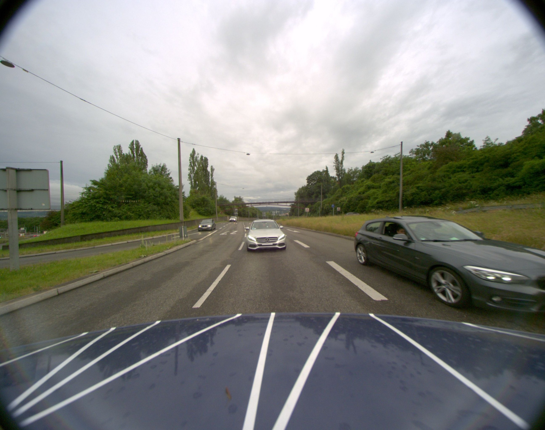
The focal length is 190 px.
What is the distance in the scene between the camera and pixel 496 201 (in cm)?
1889

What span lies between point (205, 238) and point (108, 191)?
18.9m

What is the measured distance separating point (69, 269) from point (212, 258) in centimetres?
454

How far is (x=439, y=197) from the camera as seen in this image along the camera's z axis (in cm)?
2452

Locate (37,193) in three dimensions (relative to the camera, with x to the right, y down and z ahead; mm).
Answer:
(-8771, -877, 7110)

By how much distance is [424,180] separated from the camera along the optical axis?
92.4ft

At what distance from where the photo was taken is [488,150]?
2387 centimetres

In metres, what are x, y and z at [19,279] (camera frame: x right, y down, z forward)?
(-6.98, 1.73, 5.25)

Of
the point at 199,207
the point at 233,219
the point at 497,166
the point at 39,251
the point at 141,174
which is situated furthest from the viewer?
the point at 233,219

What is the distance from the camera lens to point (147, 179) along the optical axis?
90.8ft

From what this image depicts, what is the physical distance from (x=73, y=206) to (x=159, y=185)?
10458 millimetres

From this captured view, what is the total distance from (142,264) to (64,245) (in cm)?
1465

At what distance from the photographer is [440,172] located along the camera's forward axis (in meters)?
27.2

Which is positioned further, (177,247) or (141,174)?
(141,174)

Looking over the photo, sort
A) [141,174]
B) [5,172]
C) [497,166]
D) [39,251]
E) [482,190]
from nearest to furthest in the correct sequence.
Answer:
[5,172] < [39,251] < [482,190] < [497,166] < [141,174]

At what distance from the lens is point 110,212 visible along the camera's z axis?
24165 millimetres

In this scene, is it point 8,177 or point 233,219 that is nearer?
point 8,177

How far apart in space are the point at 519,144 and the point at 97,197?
51941 millimetres

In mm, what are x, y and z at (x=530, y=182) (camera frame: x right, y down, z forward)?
(22876, -3044, 17062)

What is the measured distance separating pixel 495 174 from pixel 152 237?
35335 millimetres

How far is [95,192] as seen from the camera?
74.8ft

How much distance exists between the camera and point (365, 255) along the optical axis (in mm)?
5506
